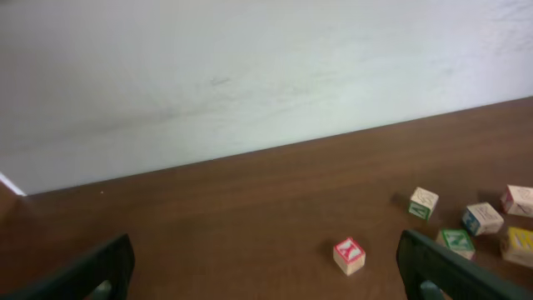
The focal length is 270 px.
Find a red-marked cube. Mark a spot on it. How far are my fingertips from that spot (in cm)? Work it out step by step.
Where the fingertips would meet: pixel (265, 246), depth ≈ 9.5 cm
Red-marked cube: pixel (348, 252), depth ≈ 35.6 cm
Ahead = object depth - fingertip depth = 35.6 - 9.5 = 26.1 cm
Right of the fingertips ≈ 10.8 cm
Down from the fingertips ≈ 10.1 cm
Total distance = √(ahead² + right² + down²) = √(26.1² + 10.8² + 10.1²) = 30.0 cm
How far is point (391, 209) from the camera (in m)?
0.432
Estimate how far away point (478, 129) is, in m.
0.536
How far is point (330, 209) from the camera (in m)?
0.452
